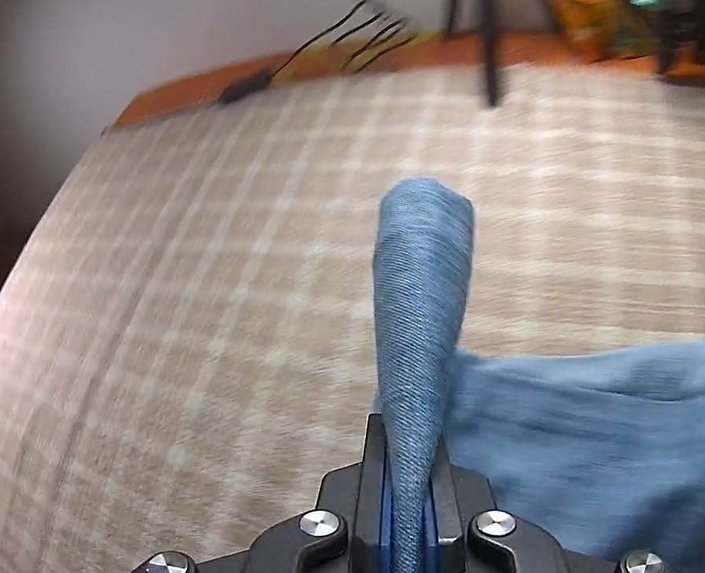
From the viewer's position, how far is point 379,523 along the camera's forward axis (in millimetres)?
76

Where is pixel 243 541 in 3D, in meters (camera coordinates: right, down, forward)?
(-0.064, 0.144, 0.247)

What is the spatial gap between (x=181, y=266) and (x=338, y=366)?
0.586 ft

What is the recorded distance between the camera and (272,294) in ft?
1.113

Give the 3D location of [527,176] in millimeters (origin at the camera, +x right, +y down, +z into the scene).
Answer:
(120, -77, 319)

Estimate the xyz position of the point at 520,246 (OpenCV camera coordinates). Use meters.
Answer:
(0.103, -0.025, 0.288)

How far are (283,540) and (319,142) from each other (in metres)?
0.382

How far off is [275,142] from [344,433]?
11.25 inches

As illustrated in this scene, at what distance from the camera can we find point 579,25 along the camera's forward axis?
0.366 meters

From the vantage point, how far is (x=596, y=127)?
32.9 centimetres

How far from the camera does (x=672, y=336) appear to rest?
0.741 feet

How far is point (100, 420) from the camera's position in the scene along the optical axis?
0.334 meters

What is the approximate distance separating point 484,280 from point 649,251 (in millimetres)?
107

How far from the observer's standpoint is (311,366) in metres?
0.299

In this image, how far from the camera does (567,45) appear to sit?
0.396 meters

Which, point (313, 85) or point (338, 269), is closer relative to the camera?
point (338, 269)

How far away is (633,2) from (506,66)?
136mm

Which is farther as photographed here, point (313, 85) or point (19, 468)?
point (313, 85)

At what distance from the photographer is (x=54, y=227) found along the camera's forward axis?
53.7 centimetres

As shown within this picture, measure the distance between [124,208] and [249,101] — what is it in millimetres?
178
